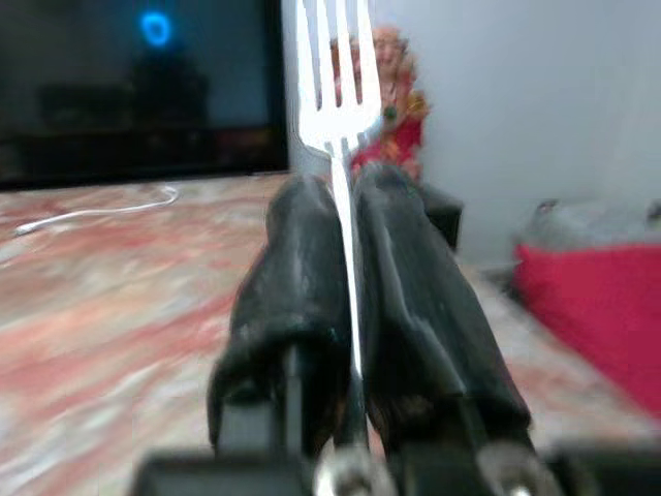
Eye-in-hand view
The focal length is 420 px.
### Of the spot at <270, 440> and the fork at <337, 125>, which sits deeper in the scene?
The more distant is the fork at <337, 125>.

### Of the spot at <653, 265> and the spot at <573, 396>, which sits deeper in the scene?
The more distant is the spot at <653, 265>.

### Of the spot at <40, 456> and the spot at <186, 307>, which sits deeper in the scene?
The more distant is the spot at <186, 307>.

